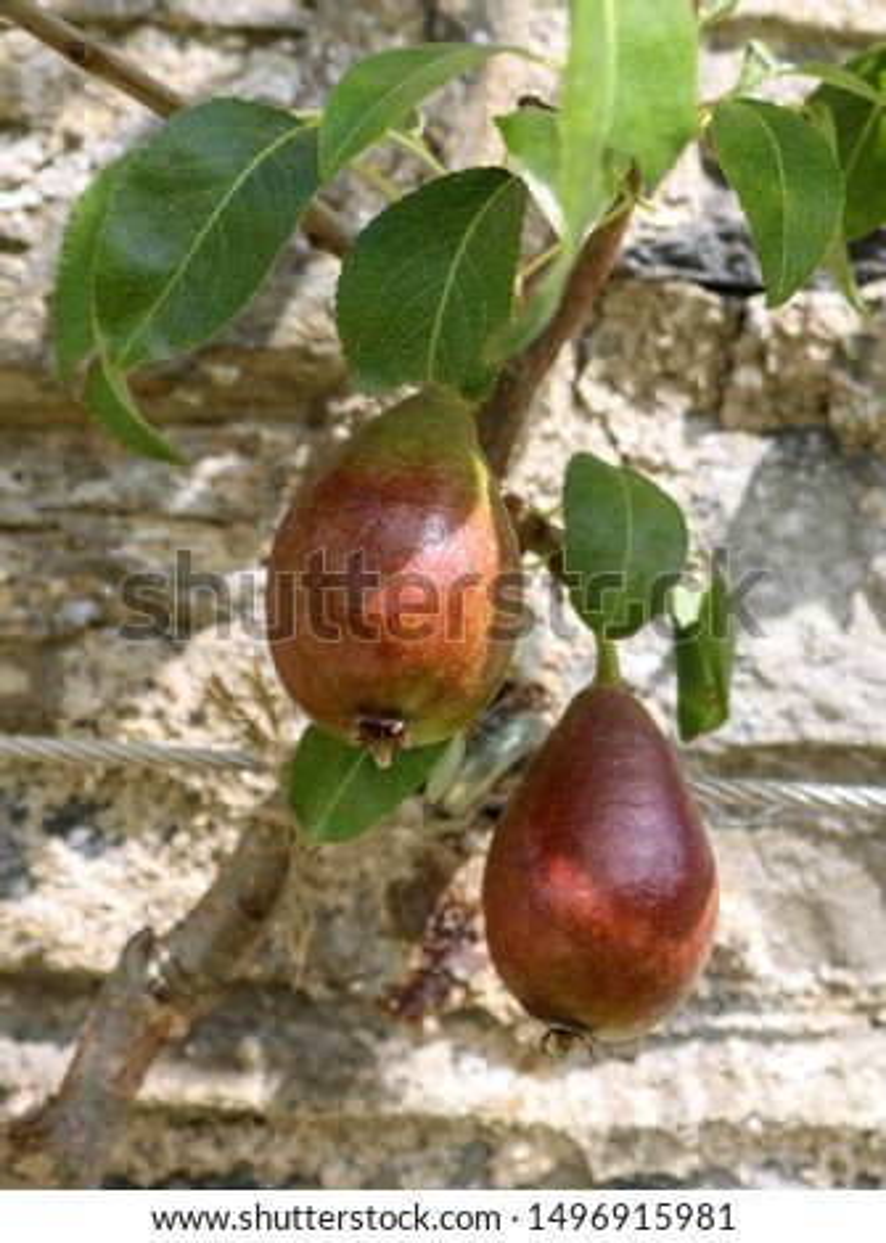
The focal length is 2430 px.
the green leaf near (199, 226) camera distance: 558 mm
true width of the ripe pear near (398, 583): 55 mm
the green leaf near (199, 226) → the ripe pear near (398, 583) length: 101 mm
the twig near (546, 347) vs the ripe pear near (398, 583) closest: the ripe pear
